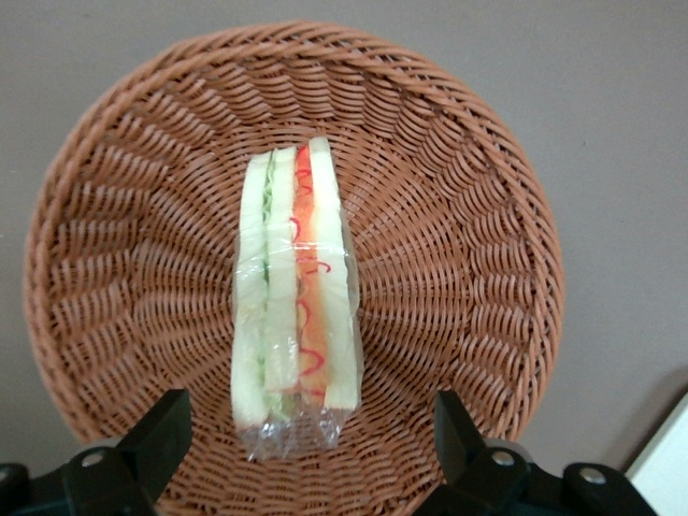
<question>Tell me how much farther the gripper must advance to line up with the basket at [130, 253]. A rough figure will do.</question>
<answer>Roughly 11 cm ahead of the tips.</answer>
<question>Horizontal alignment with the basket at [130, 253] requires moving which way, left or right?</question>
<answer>Going by the photo, left.</answer>
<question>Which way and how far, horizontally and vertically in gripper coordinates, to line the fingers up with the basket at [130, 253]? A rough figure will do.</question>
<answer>Shift 13 cm left and 4 cm up.</answer>
